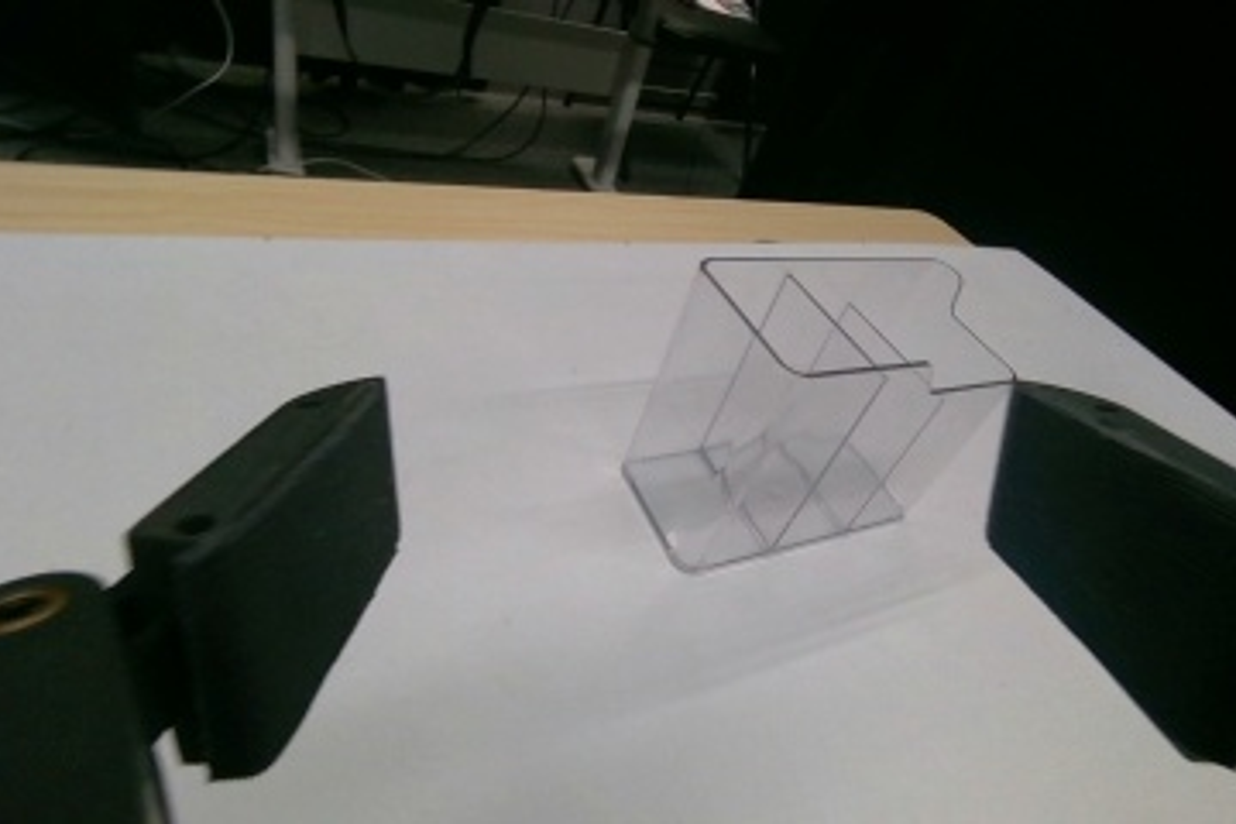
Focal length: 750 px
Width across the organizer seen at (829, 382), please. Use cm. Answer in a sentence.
The width of the organizer seen at (829, 382) is 13.5 cm.
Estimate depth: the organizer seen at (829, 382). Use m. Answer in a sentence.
Looking through the camera, the organizer seen at (829, 382) is about 0.226 m away.
